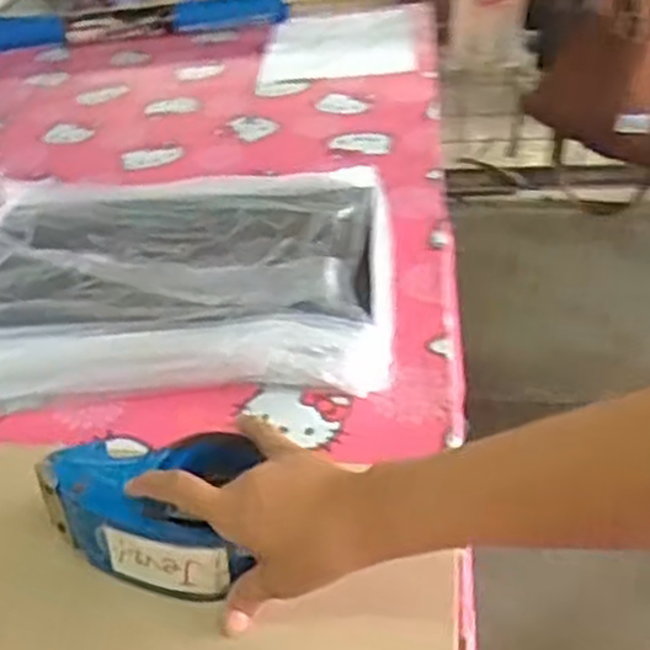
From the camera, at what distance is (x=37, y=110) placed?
1.294 meters

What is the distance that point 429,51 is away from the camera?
1379mm

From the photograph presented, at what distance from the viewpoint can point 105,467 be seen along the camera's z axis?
0.565m

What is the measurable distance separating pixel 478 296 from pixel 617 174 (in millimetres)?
337

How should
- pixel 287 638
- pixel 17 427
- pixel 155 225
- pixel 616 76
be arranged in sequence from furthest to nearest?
pixel 616 76, pixel 155 225, pixel 17 427, pixel 287 638

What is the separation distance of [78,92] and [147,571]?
3.184 ft

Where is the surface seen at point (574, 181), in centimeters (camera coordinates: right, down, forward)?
(46.3, -26.8, 171.9)

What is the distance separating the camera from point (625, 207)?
5.572 feet

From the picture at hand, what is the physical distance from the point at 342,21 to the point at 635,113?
0.488 meters

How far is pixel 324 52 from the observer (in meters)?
1.405

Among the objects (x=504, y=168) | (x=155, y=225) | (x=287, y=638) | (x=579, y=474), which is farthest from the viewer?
(x=504, y=168)

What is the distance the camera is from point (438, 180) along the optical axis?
99.7 centimetres

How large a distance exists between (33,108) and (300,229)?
2.172 ft

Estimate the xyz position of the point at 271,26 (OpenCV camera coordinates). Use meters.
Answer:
(-0.089, -0.494, 1.486)

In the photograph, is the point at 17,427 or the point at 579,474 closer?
the point at 579,474

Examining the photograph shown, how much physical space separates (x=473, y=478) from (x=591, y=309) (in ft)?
4.550

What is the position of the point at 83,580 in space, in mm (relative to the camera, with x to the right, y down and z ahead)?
(-151, 159, 556)

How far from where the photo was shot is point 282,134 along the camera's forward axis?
3.579 feet

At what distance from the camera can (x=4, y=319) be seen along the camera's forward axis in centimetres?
72.1

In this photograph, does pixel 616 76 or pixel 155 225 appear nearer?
pixel 155 225

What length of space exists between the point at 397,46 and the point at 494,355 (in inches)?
28.81

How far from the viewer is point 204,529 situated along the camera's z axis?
0.517 meters
